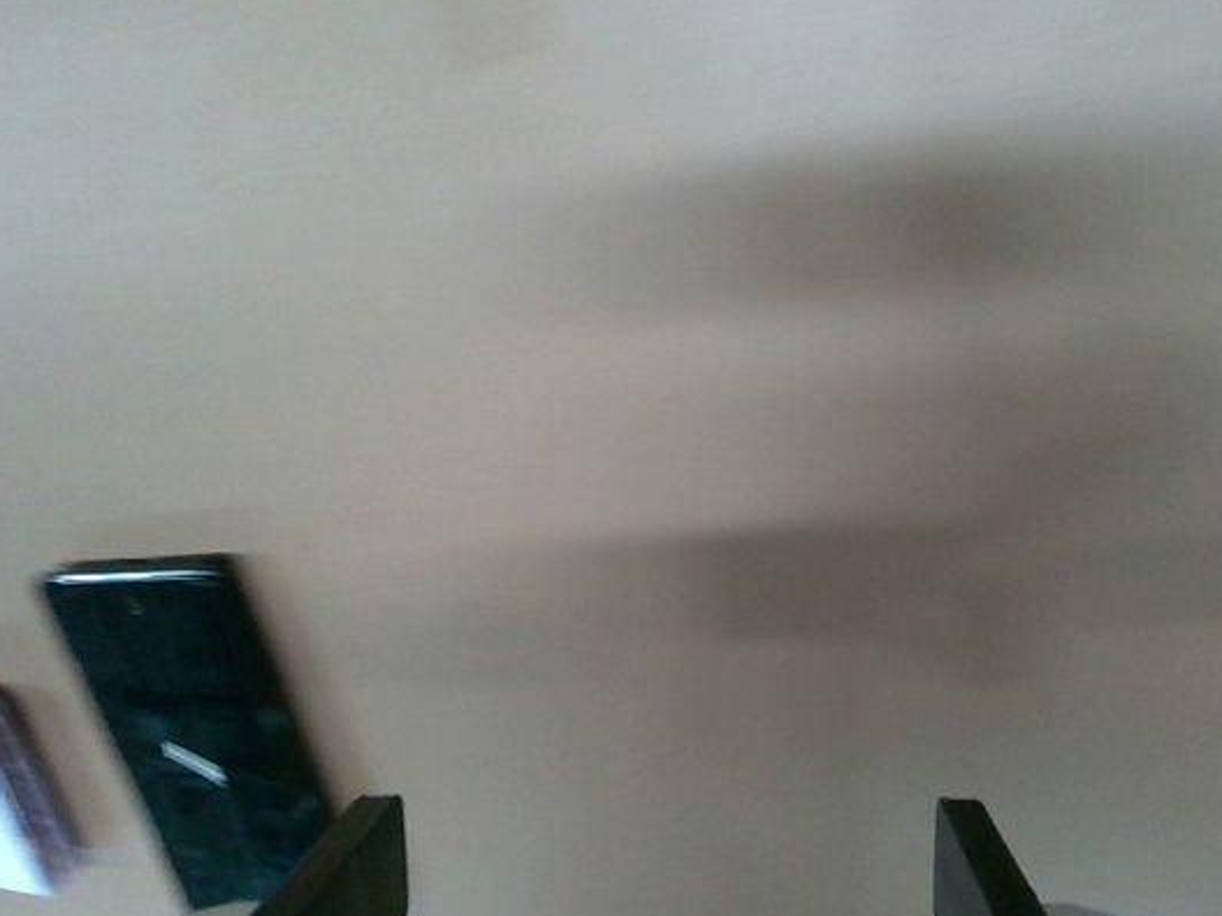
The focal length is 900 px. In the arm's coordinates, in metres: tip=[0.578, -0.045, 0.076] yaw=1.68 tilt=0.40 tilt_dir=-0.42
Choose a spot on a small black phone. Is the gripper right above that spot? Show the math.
Small black phone: pixel (168, 643)
Where the gripper would land: (755, 578)
Gap right in the image ≈ -0.189 m
Gap up in the image ≈ -0.039 m
Image right, in the arm's axes = (cos(yaw), sin(yaw)) = (cos(1.68), sin(1.68)) = (-0.109, 0.994)
Image up, in the arm's axes = (-sin(yaw), cos(yaw)) = (-0.994, -0.109)
Move = gap right × image right + gap up × image up = -0.189 × (-0.109, 0.994) + (-0.039) × (-0.994, -0.109) = (0.059, -0.184) m
New position = tip + move = (0.578, -0.045) + (0.059, -0.184) = (0.637, -0.229) m
Length of the move = √(0.059² + (-0.184)²) = 0.193 m
Lined up (within 0.02 m)? 0.193 ≥ 0.02, so no
